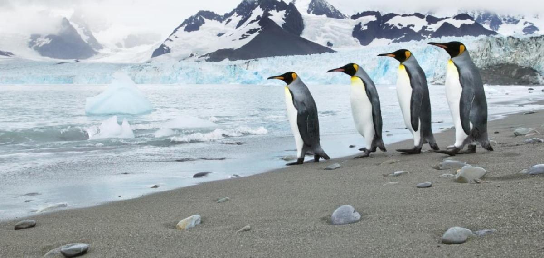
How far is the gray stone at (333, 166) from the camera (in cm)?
416.4
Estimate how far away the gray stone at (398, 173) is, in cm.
329.1
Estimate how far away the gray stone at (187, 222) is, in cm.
225.8
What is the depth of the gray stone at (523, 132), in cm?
546.1
